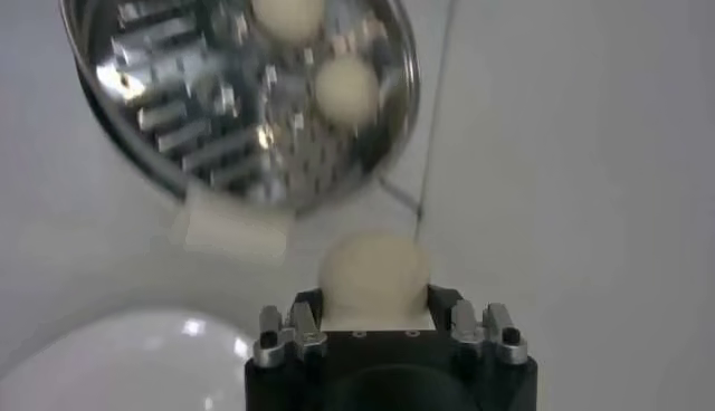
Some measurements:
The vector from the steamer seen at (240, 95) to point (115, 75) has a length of 103 mm.
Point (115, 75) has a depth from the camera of 302 mm.
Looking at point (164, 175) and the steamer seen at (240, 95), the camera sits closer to point (164, 175).
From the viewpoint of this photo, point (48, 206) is 387 mm away.
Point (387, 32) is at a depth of 399 mm.
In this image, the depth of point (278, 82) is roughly 380 mm.
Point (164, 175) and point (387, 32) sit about 270 mm from each other.
